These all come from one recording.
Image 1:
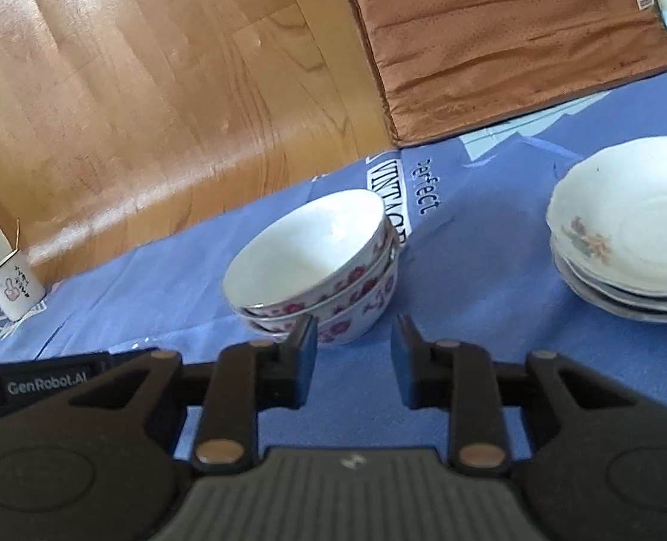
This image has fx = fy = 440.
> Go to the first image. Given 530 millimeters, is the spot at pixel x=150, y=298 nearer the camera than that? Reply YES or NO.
YES.
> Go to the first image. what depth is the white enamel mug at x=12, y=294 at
I'd say 547 millimeters.
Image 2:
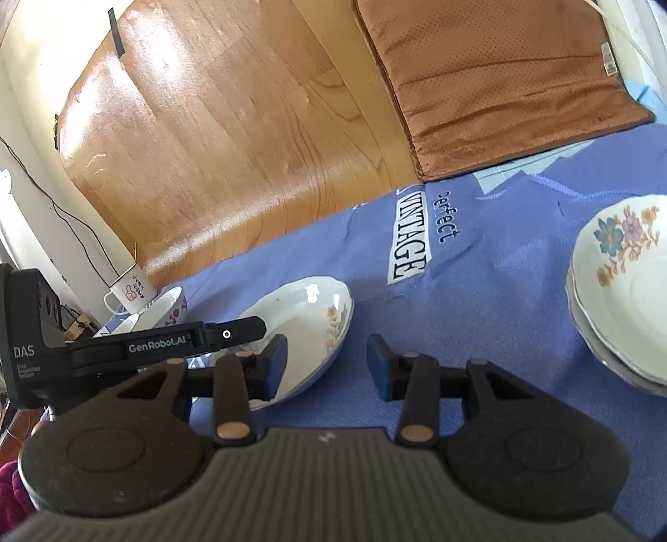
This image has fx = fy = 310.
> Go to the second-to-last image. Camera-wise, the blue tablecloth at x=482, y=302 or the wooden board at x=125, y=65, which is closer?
The closer one is the blue tablecloth.
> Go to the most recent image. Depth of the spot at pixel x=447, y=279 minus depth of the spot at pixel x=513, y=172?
Close to -81 millimeters.
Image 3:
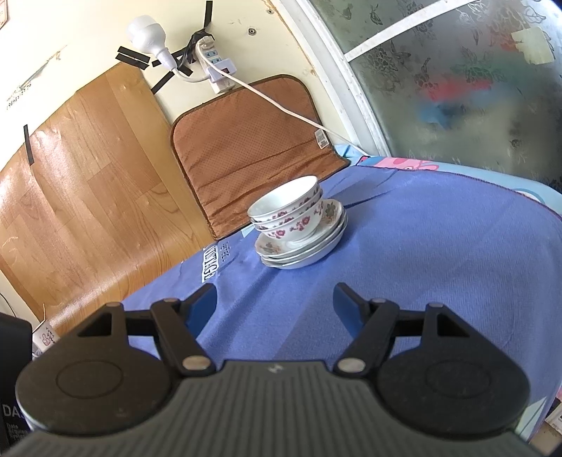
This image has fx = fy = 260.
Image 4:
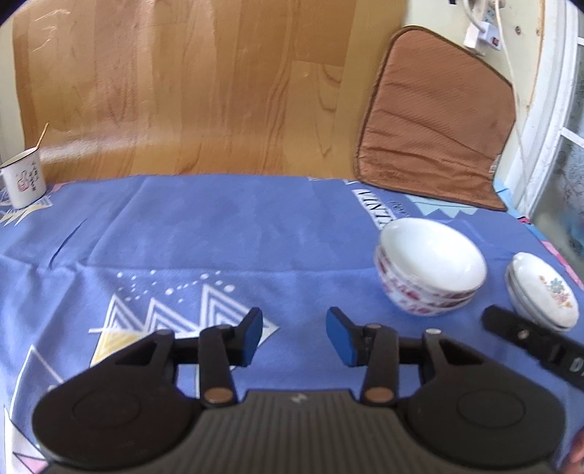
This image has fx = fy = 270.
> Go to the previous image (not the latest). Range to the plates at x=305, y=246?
Somewhere near 267 millimeters.
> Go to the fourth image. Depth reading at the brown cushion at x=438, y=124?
429 millimeters from the camera.
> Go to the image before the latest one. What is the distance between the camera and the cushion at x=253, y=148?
That's 620 millimeters.
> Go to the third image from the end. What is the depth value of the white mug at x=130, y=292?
Roughly 563 millimeters from the viewpoint.
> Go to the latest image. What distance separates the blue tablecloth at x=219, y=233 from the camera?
The depth is 272 millimeters.
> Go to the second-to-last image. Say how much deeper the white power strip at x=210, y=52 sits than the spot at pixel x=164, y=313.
About 440 millimeters.
